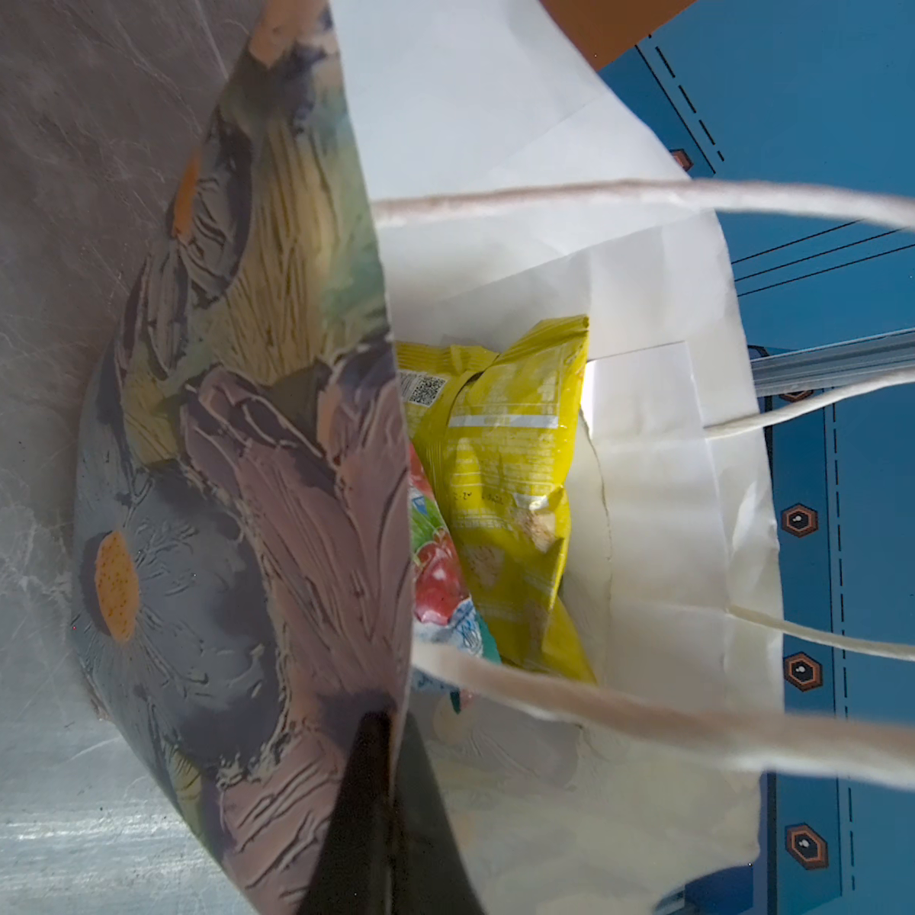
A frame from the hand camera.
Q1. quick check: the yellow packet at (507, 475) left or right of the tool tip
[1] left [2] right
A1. [2]

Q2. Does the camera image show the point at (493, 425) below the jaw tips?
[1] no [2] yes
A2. [1]

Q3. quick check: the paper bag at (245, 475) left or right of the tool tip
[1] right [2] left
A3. [2]

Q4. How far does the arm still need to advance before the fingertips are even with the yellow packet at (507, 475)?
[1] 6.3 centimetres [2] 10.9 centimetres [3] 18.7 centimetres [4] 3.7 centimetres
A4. [2]

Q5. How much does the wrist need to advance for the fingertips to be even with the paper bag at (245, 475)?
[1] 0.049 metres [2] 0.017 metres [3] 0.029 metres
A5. [3]

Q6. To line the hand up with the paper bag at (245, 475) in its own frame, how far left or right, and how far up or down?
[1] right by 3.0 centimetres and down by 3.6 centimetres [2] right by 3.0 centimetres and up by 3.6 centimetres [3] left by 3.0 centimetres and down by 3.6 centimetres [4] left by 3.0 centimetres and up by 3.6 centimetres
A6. [4]

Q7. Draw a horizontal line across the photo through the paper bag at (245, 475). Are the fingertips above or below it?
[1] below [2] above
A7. [1]

